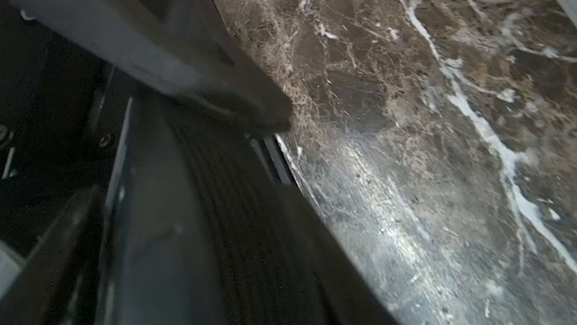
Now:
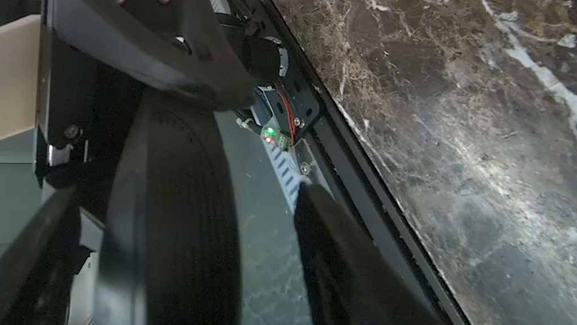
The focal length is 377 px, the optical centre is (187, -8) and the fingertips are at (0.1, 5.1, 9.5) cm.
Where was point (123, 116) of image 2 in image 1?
[67, 127]
